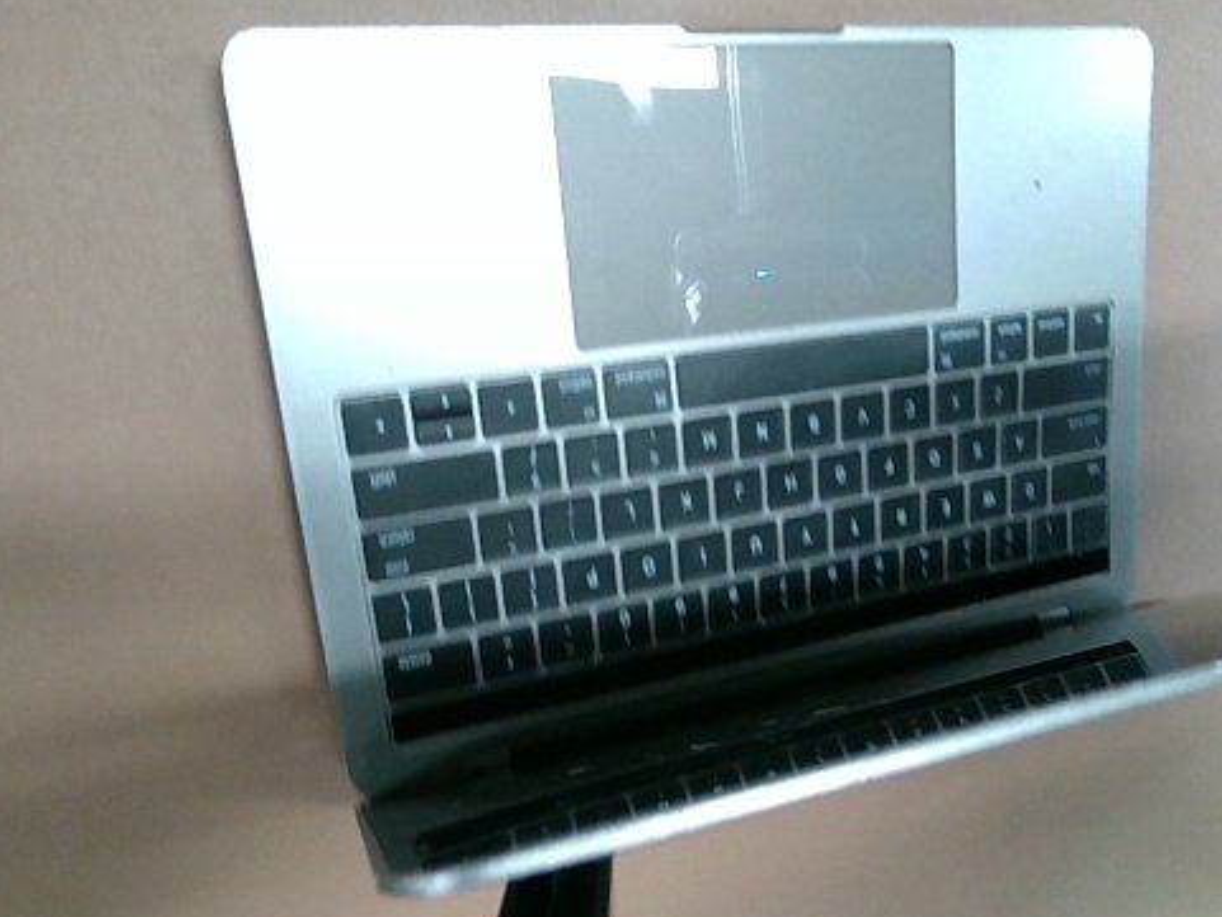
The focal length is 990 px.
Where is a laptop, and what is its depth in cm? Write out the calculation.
Location: (707, 356)
Opposite edges: (680, 29), (810, 793)
Apparent size = sqrt((810 - 680)^2 + (793 - 29)^2) = 775 px
Actual size ≈ 23.0 cm
Distance = focal length * actual size / apparent size = 990 * 23.0 / 775 = 29.4 cm
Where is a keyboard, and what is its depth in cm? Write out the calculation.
Location: (595, 527)
Opposite edges: (723, 350), (768, 649)
Apparent size = sqrt((768 - 723)^2 + (649 - 350)^2) = 302 px
Actual size ≈ 10.0 cm
Distance = focal length * actual size / apparent size = 990 * 10.0 / 302 = 32.8 cm
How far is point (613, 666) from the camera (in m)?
0.311
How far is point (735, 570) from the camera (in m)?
0.320
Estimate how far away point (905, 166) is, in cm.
31.2
